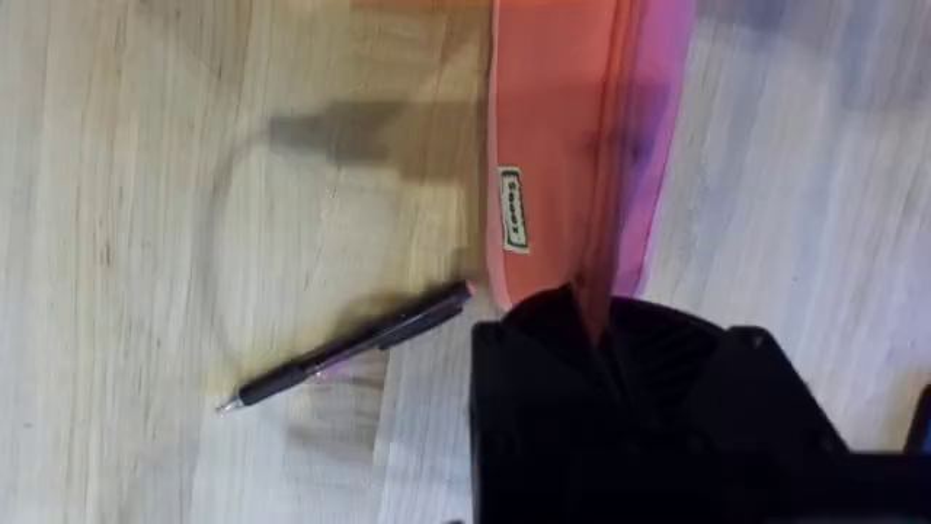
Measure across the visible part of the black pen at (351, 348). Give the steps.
True span: about 14.7 cm
Endpoints: (220, 413), (472, 290)
Apparent span = sqrt((472 - 220)^2 + (413 - 290)^2) = 280 px
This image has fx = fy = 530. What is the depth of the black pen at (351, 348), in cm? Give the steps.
Depth = focal length * true span / apparent span = 530 * 14.7 / 280 = 27.8 cm
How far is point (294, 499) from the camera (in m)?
0.28
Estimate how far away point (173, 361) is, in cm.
27.4
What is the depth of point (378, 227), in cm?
26.8
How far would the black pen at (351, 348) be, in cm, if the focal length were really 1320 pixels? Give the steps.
Depth = focal length * true span / apparent span = 1320 * 14.7 / 280 = 69.3 cm
